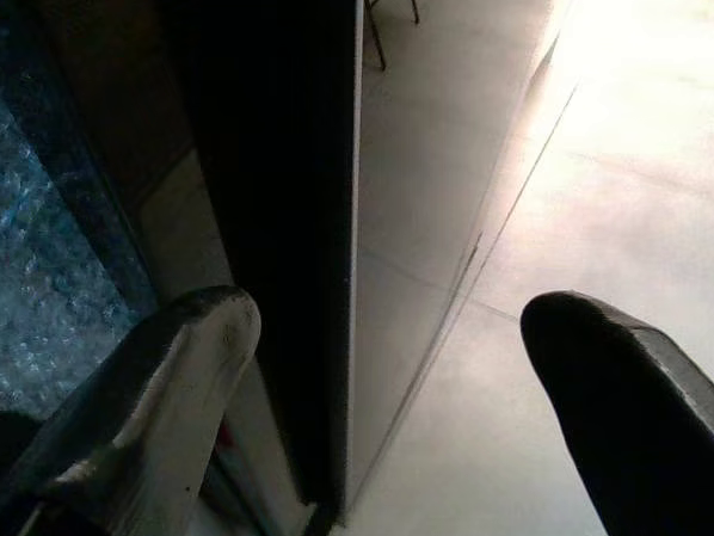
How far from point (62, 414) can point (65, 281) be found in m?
0.100

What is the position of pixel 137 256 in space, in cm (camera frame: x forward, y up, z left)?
(12.9, 0.3, 5.9)

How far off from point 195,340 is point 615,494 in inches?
2.70

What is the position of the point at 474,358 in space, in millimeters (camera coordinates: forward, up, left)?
(836, -156, -202)

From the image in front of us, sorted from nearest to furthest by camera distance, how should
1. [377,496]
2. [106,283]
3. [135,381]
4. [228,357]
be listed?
[135,381]
[228,357]
[106,283]
[377,496]

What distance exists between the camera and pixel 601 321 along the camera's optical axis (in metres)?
0.081

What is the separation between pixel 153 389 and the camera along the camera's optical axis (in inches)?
2.50

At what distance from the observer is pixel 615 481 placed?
7.4 cm

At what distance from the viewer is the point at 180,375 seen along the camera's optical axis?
2.70 inches

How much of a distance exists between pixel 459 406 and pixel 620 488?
75.0 cm

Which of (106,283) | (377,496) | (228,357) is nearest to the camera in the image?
(228,357)

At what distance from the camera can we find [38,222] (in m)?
0.129

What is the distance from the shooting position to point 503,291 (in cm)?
90.8

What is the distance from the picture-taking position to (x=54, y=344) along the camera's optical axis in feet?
0.527

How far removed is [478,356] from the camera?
83.7 cm

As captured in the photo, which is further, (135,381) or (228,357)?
(228,357)

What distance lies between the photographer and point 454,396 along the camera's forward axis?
2.614 ft

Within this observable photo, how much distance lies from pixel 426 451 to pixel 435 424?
1.79 inches

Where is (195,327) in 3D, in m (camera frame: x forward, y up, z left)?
(0.076, -0.009, 0.025)

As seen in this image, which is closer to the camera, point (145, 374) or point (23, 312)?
point (145, 374)

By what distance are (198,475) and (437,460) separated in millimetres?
724

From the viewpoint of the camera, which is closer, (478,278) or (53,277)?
(53,277)
